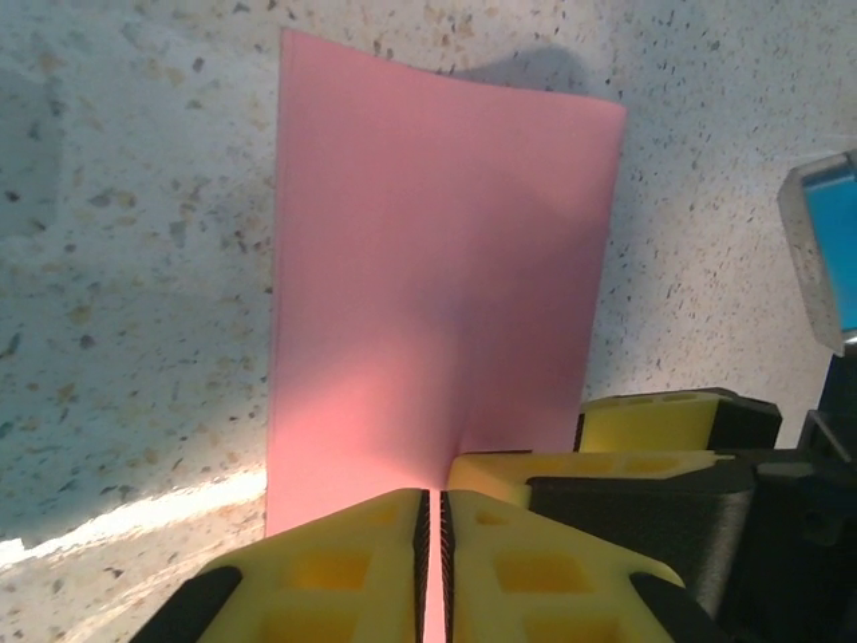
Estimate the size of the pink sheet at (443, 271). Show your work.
Real size: about 10.4 cm
Edge pixels: (433, 488), (453, 80)
Size in pixels = sqrt((453 - 433)^2 + (488 - 80)^2) = 408 px
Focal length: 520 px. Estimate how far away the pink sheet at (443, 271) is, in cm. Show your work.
Depth = focal length * real size / size in pixels = 520 * 10.4 / 408 = 13.3 cm
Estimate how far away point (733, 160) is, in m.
0.236
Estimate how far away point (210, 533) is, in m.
0.105
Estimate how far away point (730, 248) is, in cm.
25.7
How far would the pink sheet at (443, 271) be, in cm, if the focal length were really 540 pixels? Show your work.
Depth = focal length * real size / size in pixels = 540 * 10.4 / 408 = 13.8 cm
